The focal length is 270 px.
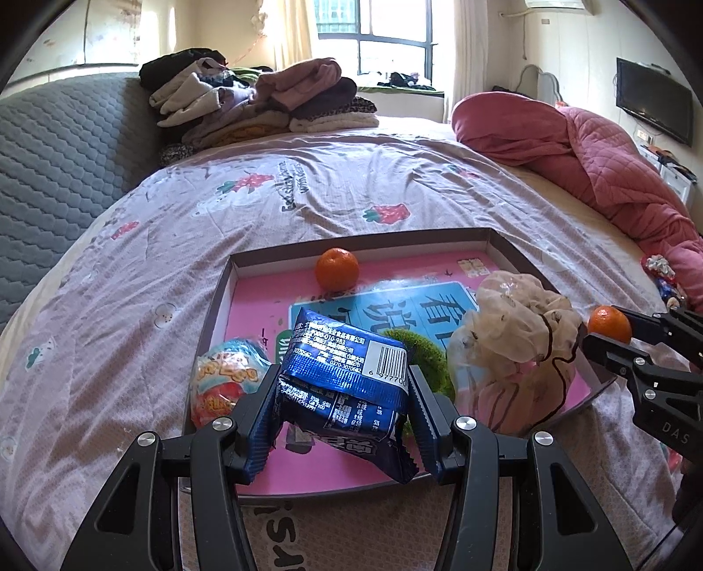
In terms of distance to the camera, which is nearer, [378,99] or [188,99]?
[188,99]

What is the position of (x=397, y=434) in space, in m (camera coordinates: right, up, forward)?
(0.018, -0.047, 0.087)

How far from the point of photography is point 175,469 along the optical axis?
0.195 feet

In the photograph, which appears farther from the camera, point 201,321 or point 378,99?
point 378,99

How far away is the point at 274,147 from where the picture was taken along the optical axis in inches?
26.57

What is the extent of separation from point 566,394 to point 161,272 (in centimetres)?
40.6

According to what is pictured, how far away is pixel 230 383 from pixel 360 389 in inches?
2.99

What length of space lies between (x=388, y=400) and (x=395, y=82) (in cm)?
318.0

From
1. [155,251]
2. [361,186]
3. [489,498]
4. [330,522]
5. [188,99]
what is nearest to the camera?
[489,498]

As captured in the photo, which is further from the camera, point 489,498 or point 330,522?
point 330,522

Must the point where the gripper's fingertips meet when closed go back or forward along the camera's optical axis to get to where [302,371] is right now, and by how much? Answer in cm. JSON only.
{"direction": "back", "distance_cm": 3.3}

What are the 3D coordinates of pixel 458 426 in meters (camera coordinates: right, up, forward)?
(0.035, -0.040, 0.075)

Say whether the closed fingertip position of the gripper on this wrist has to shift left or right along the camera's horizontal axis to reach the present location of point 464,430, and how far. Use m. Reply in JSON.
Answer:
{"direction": "right", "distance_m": 0.037}

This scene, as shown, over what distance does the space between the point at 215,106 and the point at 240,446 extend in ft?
3.986

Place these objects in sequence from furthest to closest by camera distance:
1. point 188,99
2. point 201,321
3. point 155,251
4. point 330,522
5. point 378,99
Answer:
1. point 378,99
2. point 188,99
3. point 155,251
4. point 201,321
5. point 330,522

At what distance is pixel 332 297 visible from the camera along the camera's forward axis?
0.249 metres

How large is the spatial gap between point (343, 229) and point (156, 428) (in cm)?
30.1

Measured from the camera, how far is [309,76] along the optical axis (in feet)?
2.684

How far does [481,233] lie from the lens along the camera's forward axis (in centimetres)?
28.7

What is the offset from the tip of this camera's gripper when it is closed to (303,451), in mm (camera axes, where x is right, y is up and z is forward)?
(-26, -57, 15)

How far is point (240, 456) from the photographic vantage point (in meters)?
0.067

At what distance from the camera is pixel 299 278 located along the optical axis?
26.9 centimetres

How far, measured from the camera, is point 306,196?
1.345ft

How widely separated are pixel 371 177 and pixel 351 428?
47.3cm

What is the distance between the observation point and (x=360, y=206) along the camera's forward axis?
15.25 inches

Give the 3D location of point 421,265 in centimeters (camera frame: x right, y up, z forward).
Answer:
(7.9, 3.8, 27.9)

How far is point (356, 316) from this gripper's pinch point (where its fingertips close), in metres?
0.101
